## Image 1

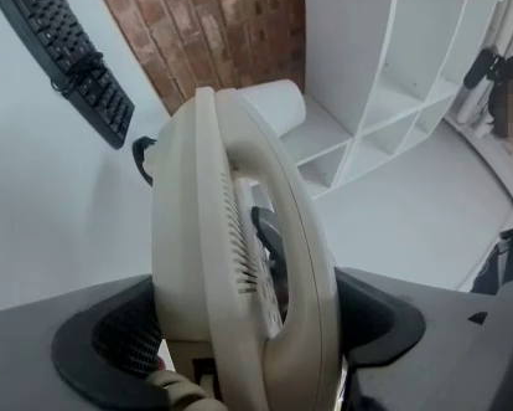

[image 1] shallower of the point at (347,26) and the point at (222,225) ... The point at (222,225).
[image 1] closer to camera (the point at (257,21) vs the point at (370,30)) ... The point at (370,30).
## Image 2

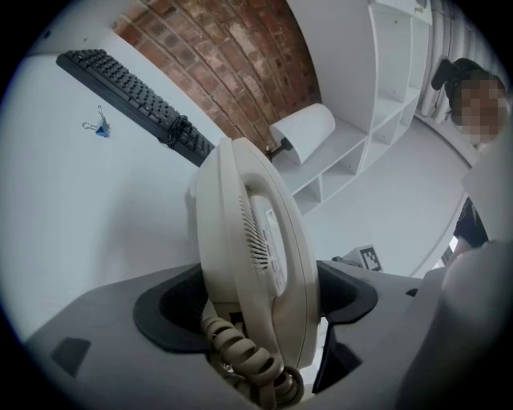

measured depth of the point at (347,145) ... 13.7 inches.
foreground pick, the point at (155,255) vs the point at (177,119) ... The point at (155,255).
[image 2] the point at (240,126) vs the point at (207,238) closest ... The point at (207,238).
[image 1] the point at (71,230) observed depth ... 5.8 inches.
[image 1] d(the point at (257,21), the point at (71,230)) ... 22.8 inches.
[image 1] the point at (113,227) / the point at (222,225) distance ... 8.6 inches.
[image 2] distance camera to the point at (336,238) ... 30.7 inches.
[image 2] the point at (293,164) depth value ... 16.8 inches.
